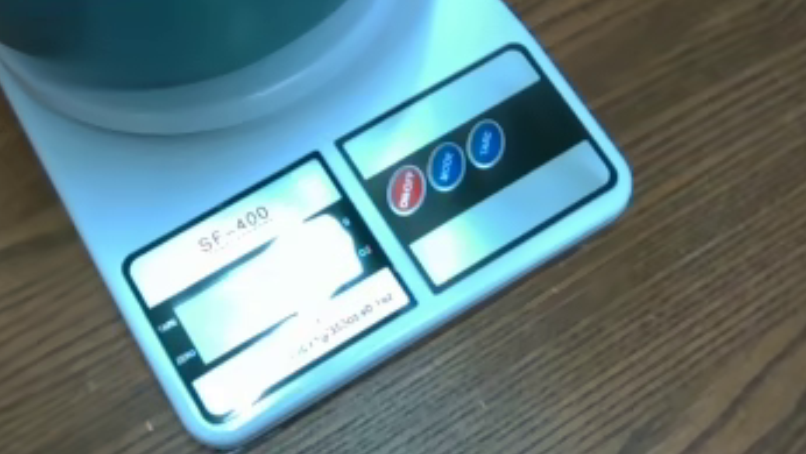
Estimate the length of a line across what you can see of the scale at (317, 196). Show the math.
True size ~ 15.2 cm
Opposite edges: (90, 255), (515, 16)
Size in pixels = sqrt((515 - 90)**2 + (255 - 16)**2) = 488 px
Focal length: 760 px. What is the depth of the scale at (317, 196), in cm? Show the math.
Distance from the camera = focal length * true size / size in pixels = 760 * 15.2 / 488 = 23.7 cm
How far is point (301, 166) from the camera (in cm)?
22.9
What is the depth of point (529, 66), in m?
0.236
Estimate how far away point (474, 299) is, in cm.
21.9
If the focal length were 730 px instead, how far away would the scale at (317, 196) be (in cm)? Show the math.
Distance from the camera = focal length * true size / size in pixels = 730 * 15.2 / 488 = 22.7 cm
